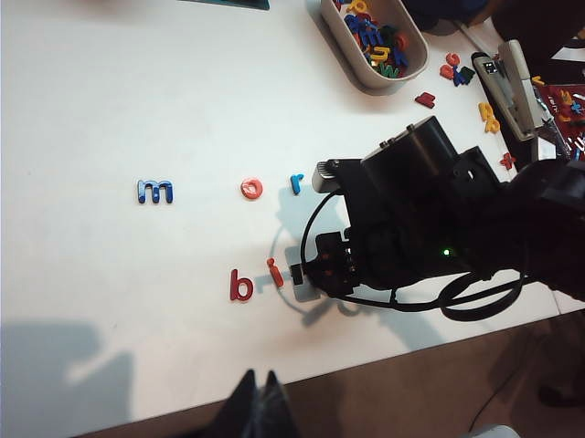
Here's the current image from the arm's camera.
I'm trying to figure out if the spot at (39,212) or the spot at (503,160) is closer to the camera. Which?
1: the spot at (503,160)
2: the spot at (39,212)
2
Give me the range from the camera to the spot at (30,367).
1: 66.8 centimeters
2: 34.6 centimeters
2
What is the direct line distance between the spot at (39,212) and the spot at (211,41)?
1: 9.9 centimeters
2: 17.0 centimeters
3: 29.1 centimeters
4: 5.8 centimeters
3
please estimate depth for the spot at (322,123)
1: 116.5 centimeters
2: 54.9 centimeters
2
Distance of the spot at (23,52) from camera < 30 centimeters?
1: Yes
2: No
2
